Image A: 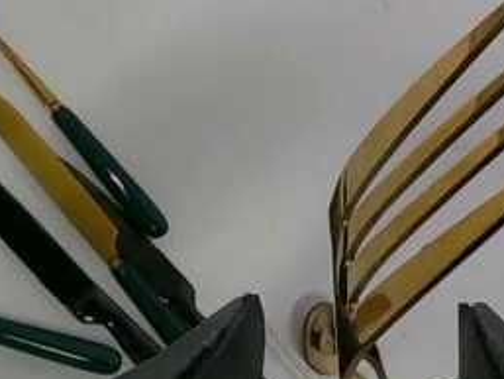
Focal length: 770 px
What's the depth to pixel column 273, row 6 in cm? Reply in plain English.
The depth is 51.0 centimetres.
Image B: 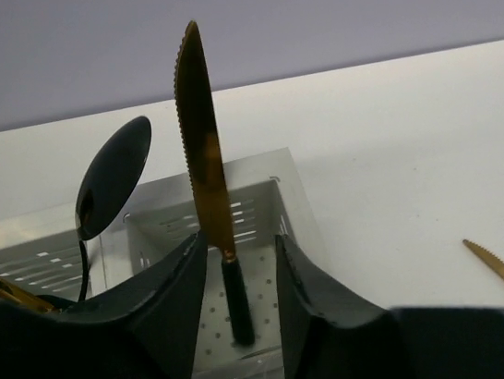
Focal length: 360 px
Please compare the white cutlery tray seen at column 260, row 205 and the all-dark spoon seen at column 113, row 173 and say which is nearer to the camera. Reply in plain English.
The all-dark spoon is closer to the camera.
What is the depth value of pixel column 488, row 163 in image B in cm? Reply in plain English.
31.7 centimetres or so.
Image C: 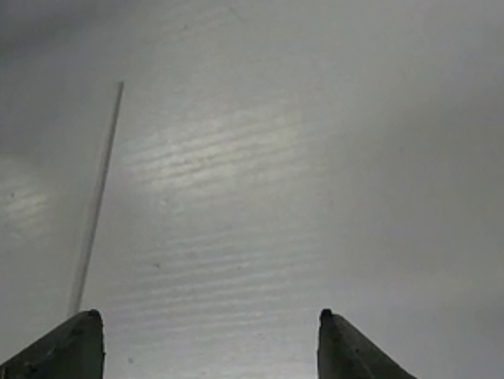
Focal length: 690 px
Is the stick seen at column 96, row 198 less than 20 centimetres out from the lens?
no
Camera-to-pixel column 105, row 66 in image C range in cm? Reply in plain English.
Depth: 28.5 centimetres.
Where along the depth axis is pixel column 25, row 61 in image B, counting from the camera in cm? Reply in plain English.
Roughly 29.8 centimetres from the viewpoint.
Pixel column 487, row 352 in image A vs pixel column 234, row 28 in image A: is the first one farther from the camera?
no
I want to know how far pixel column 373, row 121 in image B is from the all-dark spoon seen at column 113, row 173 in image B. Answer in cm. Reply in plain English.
They're about 27.5 centimetres apart.
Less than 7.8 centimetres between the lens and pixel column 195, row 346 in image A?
no
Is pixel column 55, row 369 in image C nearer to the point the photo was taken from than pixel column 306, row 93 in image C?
yes
